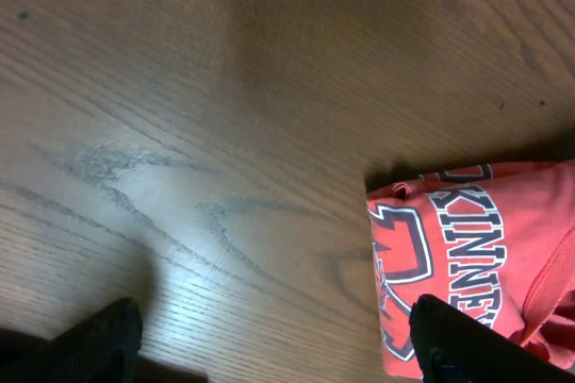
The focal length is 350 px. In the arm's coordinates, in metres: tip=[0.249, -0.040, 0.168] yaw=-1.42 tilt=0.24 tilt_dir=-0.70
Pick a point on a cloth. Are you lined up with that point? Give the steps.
Cloth: at (493, 233)
Spot straight below the gripper: (233, 167)
Gap right in the picture ≈ 0.177 m
Gap up in the picture ≈ -0.037 m
Picture right, in the arm's axes = (cos(yaw), sin(yaw)) = (cos(-1.42), sin(-1.42)) = (0.150, -0.989)
Picture up, in the arm's axes = (-sin(yaw), cos(yaw)) = (0.989, 0.150)
Move = gap right * picture right + gap up * picture up = 0.177 * (0.150, -0.989) + (-0.037) * (0.989, 0.150) = (-0.010, -0.181) m
Goal = tip + move = (0.249, -0.040) + (-0.010, -0.181) = (0.239, -0.221) m
Distance to move = sqrt((-0.010)^2 + (-0.181)^2) = 0.181 m
Lined up (within 0.02 m)? 0.181 >= 0.02, so no
